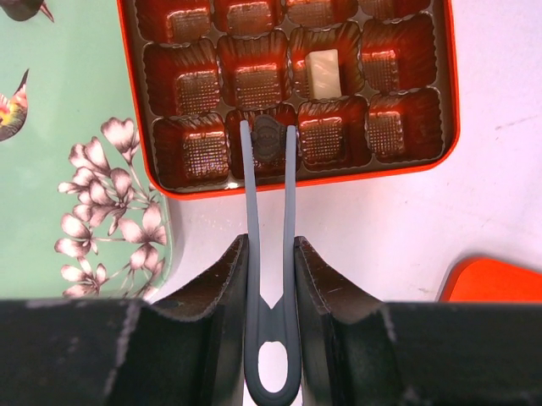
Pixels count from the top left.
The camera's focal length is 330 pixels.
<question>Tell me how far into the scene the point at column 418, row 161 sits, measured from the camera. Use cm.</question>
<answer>about 19.2 cm</answer>
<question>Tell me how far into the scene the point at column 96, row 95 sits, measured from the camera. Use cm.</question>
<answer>about 23.4 cm</answer>
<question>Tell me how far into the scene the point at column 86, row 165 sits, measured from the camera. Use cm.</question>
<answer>about 23.9 cm</answer>
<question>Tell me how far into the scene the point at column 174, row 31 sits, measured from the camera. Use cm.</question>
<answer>about 23.1 cm</answer>
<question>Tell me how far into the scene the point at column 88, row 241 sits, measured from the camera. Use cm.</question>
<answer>about 24.5 cm</answer>
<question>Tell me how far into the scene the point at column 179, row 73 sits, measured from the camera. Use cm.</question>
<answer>about 23.2 cm</answer>
